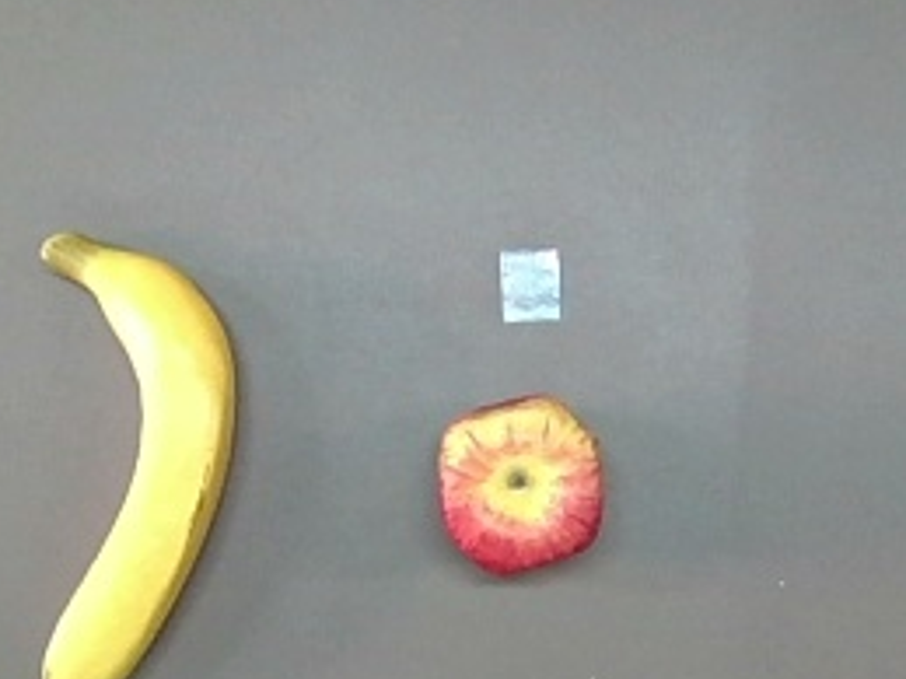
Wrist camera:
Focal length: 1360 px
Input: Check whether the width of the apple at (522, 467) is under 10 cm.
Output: yes
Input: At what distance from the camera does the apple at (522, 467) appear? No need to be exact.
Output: 51 cm
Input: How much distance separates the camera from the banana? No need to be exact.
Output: 53 cm
